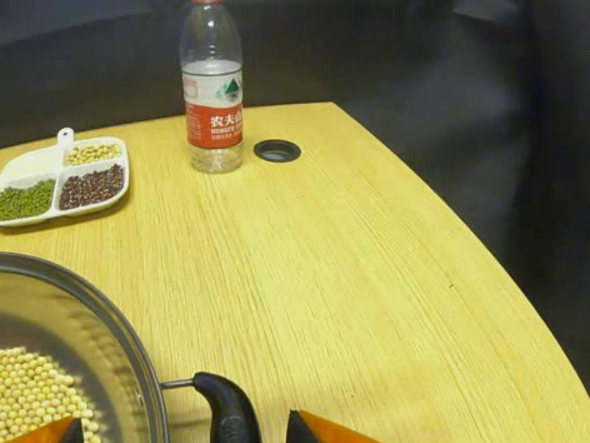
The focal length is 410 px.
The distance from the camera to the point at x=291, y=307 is 284 mm.
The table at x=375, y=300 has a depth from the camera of 297 mm.
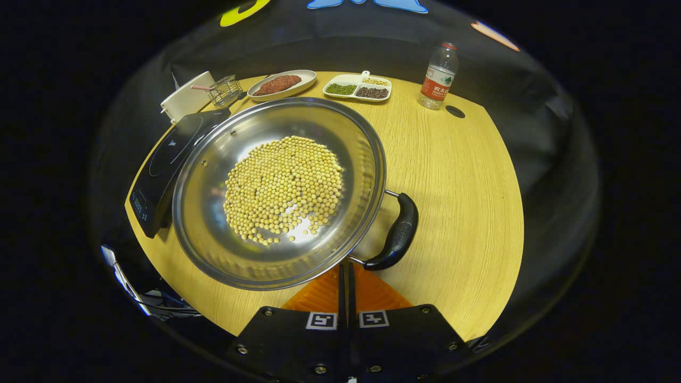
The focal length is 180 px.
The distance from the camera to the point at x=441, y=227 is 197 mm.
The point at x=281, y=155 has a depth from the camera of 232 mm.
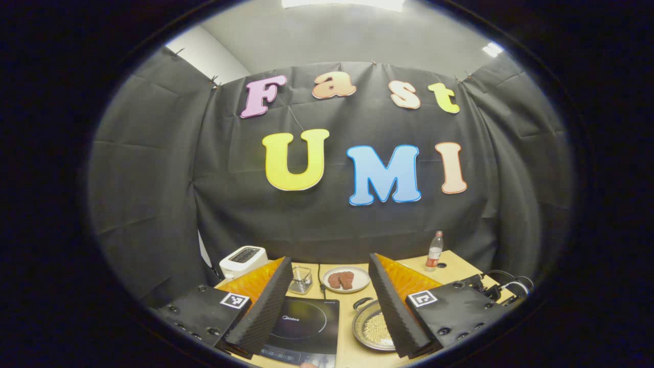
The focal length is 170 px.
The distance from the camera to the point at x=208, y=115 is 856 mm.
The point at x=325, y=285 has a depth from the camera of 539 mm.
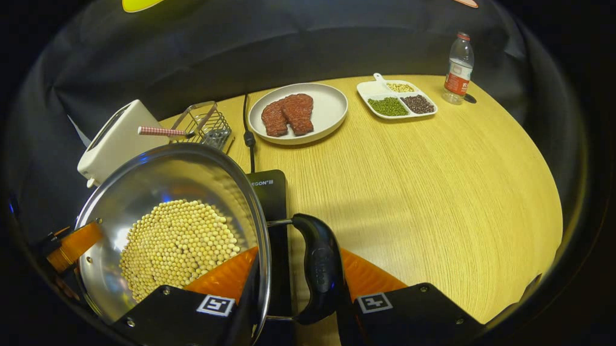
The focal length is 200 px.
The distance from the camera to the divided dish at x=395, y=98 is 372 mm.
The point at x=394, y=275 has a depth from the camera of 185 mm.
